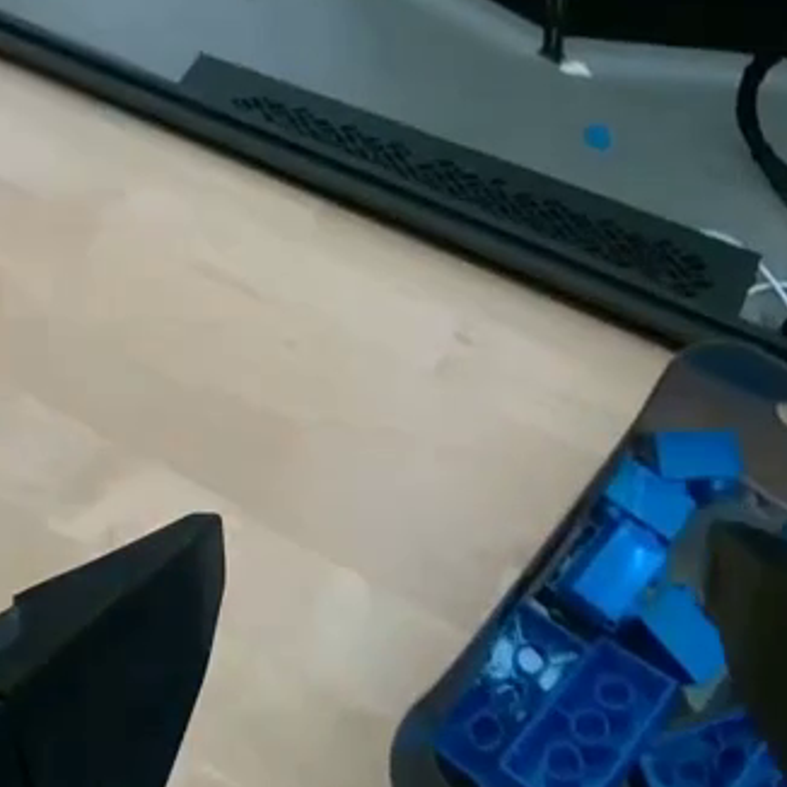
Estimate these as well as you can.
Left/right offset of the blue bin at (686, 672) with respect to the end effector? No need to be exact. 4 in to the right
What is the forward (approach-axis) distance from the jaw tips to the blue bin at (686, 672)? No need to be exact. 5 in
Going by the picture from the wrist, should the gripper shift up or shift down to point at the blue bin at (686, 672)? down
